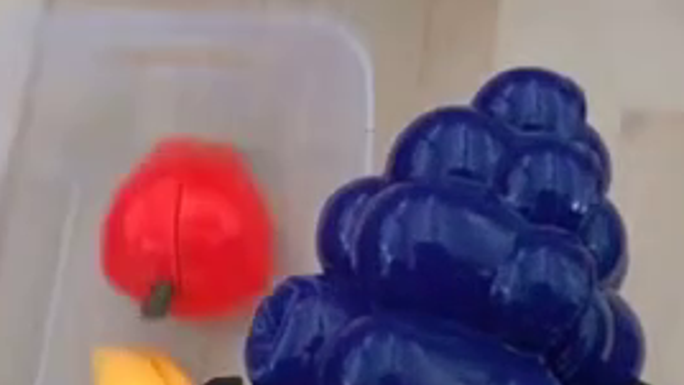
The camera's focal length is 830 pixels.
Prompt: Which one is closer up, point (680, 381) or point (16, 182)?
Response: Point (680, 381)

Prompt: Does point (271, 113) fall at a range of less than 0.2 m from the camera? Write 1 for yes and 0 for no.
Response: 0

Prompt: How far is point (680, 381) to point (345, 197)?
Response: ~0.22 m

Prompt: Quick one: point (77, 182) nearer the lens than point (345, 197)? Write 1 for yes and 0 for no.
Response: 0

